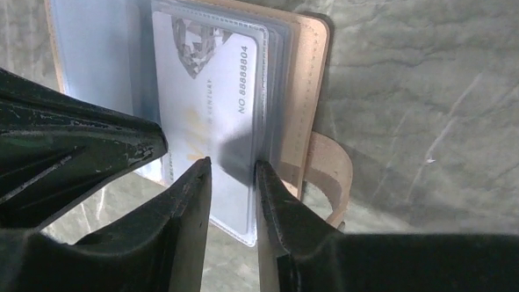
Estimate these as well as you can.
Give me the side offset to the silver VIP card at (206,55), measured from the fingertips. 0.009 metres left
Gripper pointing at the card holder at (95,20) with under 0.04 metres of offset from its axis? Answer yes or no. no
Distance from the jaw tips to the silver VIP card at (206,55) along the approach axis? approx. 0.026 metres
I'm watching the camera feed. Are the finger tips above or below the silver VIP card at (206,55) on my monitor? below
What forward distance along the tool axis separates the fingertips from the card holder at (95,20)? approx. 0.069 metres
